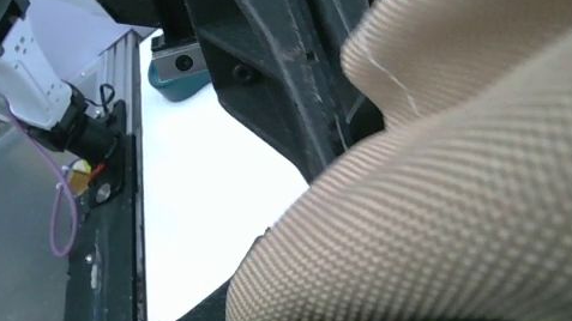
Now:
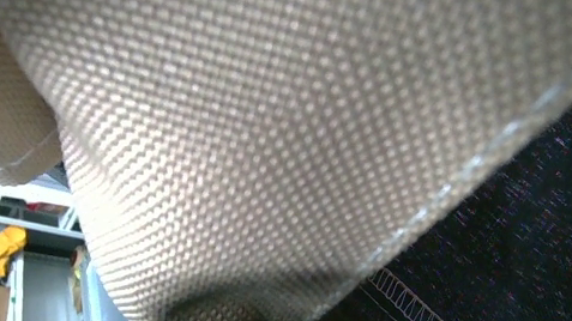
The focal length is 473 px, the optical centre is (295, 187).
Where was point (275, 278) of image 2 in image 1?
moved
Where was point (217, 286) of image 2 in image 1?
moved
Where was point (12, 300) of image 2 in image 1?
out of view
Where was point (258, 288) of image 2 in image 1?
moved
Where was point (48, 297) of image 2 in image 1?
out of view
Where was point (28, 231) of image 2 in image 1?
out of view
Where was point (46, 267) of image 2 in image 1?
out of view
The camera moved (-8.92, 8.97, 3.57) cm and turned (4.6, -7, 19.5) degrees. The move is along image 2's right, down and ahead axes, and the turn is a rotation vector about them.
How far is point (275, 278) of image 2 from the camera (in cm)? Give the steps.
Match in image 1: it moved, so can't triangulate
Depth by eye ~ 6.5 cm
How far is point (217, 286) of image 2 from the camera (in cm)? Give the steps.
Match in image 1: it moved, so can't triangulate
Depth by eye ~ 6.6 cm
